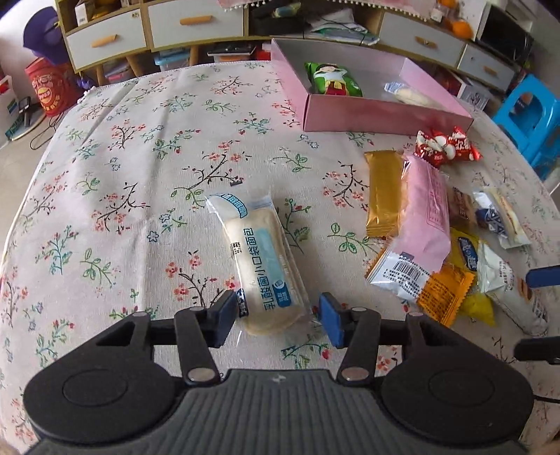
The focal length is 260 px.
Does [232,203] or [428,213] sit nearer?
[428,213]

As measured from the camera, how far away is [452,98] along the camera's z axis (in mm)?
279

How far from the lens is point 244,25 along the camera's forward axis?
2.367 feet

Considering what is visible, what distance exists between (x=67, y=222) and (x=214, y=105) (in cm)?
20.3

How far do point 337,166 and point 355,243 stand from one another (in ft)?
0.27

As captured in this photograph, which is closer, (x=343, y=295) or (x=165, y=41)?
(x=343, y=295)

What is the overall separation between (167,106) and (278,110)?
0.438 feet

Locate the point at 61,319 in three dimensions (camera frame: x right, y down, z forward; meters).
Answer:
(-0.165, 0.062, 0.140)

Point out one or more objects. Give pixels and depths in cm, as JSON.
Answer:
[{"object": "green packet", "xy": [332, 79], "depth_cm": 23.7}, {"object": "floral cloth", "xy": [123, 182], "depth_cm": 20.6}, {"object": "white pack", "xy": [412, 95], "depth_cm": 27.4}, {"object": "pink box", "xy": [384, 116], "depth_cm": 24.3}, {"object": "bread pack", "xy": [261, 261], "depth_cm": 15.5}]

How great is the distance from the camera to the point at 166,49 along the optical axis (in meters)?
0.78

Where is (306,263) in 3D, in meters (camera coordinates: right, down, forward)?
(0.020, 0.018, 0.177)

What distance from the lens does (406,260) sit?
0.15 metres

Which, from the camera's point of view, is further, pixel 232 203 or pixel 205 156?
pixel 205 156

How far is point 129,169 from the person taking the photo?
0.701 ft

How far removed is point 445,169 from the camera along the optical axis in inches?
9.81

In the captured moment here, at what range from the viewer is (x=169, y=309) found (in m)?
0.15

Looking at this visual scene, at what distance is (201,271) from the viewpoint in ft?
0.56

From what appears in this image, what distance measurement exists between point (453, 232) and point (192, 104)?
30.3cm
